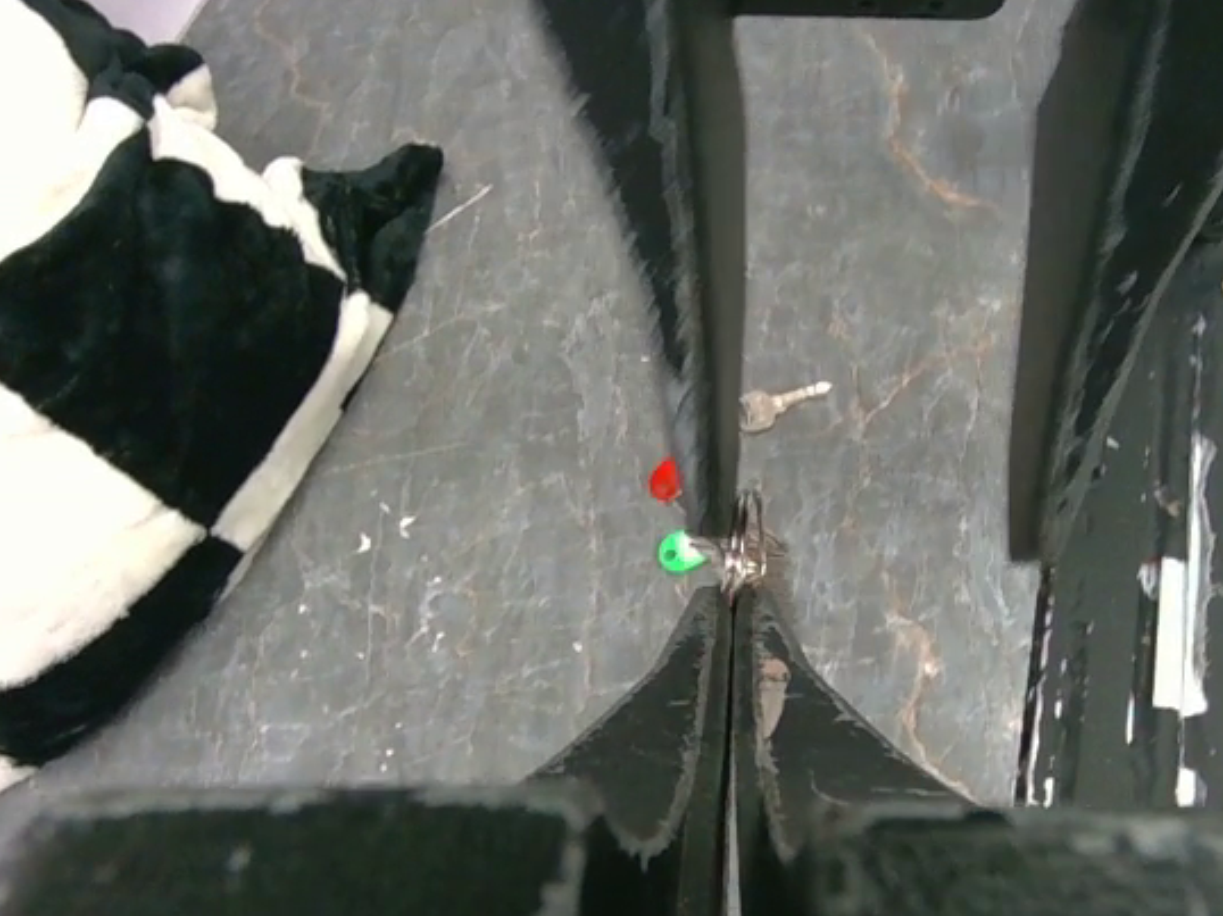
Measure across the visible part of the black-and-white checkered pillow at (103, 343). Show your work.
True span ≈ 36.9 cm
Endpoints: (103, 19), (103, 723)
Span in pixels = 723 − 19 = 704 px
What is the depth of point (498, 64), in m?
0.698
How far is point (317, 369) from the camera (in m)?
0.522
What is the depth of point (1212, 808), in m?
0.396
